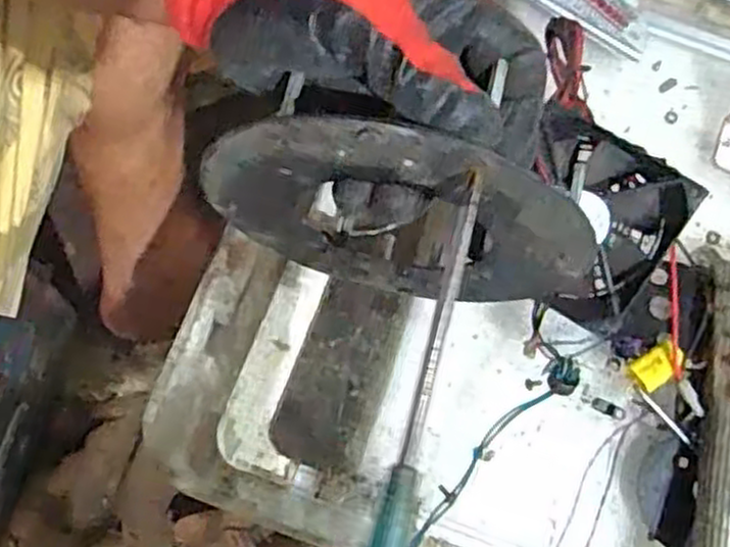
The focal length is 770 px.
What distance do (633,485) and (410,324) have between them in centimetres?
14.6

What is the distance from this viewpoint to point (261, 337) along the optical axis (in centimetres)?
42.6

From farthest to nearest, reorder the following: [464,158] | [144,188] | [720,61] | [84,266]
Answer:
[84,266] > [144,188] > [720,61] > [464,158]

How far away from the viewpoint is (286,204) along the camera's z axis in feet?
1.154

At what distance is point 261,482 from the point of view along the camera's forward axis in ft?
1.341

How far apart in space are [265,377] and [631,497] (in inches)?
8.08

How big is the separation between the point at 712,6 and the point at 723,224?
0.143m

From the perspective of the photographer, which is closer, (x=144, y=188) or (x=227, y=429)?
(x=227, y=429)

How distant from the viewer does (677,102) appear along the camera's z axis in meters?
0.474

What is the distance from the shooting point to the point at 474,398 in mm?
424

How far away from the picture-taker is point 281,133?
0.958 feet

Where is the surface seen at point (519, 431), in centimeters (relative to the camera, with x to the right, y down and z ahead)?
(8.3, 8.5, 41.7)

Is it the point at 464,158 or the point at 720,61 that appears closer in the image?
the point at 464,158

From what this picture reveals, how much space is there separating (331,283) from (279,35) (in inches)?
7.15

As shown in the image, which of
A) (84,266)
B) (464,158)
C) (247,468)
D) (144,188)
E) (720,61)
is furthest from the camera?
(84,266)

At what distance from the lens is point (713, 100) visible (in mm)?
486

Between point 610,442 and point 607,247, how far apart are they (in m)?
0.106

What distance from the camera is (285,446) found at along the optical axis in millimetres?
409

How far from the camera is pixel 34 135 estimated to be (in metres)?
0.398

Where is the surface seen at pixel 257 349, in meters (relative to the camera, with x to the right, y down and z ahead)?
(-0.059, 0.042, 0.424)

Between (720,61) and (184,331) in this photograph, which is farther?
(720,61)

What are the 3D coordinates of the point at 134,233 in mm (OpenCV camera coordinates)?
(-181, -32, 609)

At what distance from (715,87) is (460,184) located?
0.910ft
